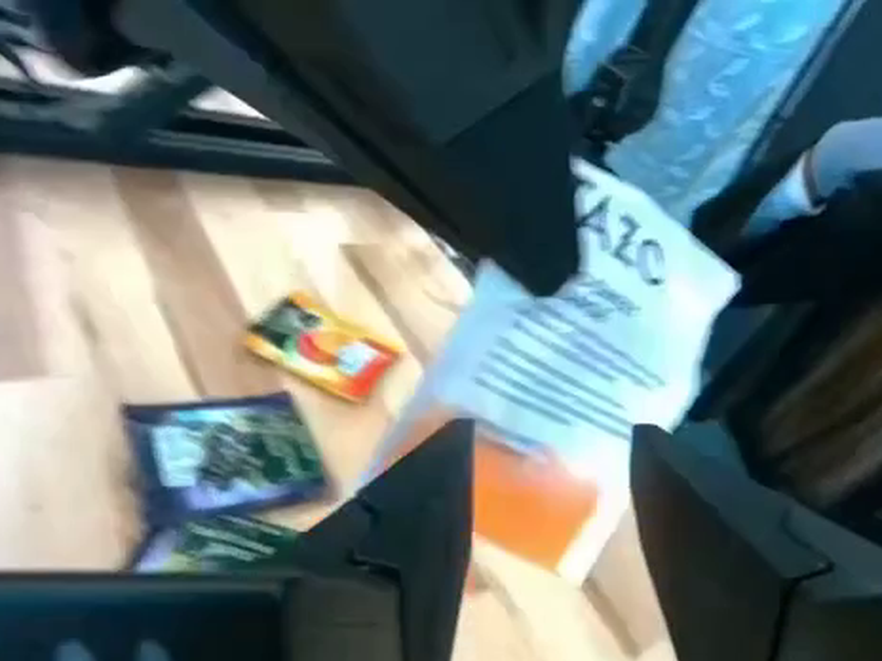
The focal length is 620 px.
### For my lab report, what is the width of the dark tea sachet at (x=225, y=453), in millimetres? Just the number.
75

